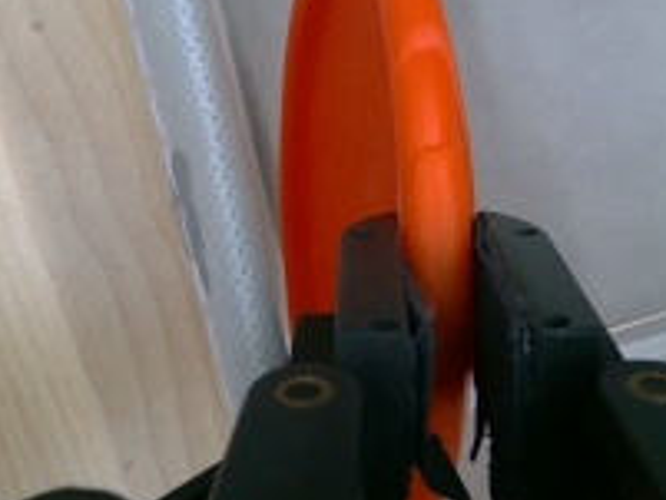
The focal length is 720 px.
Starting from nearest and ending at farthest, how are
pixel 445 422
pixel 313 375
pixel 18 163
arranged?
pixel 313 375, pixel 445 422, pixel 18 163

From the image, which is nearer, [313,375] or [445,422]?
[313,375]

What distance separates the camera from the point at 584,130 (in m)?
0.273

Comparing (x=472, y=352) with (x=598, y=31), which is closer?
(x=472, y=352)

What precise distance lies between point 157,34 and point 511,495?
6.5 centimetres

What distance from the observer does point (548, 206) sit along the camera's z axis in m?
0.277

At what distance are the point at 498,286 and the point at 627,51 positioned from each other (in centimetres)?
22.2

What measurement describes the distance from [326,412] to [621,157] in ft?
0.793

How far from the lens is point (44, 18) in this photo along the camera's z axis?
25.7cm

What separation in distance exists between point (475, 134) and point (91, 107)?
0.141m

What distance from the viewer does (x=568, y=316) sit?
77 millimetres

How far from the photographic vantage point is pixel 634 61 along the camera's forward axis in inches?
10.60

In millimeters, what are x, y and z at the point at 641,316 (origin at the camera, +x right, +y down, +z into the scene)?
(125, 27, 285)

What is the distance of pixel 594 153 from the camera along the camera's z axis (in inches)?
10.80

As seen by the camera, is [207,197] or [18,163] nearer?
[207,197]

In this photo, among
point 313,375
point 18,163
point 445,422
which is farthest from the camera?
point 18,163

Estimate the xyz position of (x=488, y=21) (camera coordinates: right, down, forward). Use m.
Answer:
(0.059, -0.086, 0.265)

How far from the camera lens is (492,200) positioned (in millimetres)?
275

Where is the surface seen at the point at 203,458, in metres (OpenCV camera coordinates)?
(-0.050, 0.081, 0.287)

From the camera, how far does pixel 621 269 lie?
0.926 feet

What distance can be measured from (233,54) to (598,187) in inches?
5.85

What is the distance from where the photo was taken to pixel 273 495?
5.8 centimetres

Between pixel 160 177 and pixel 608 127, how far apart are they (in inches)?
6.75
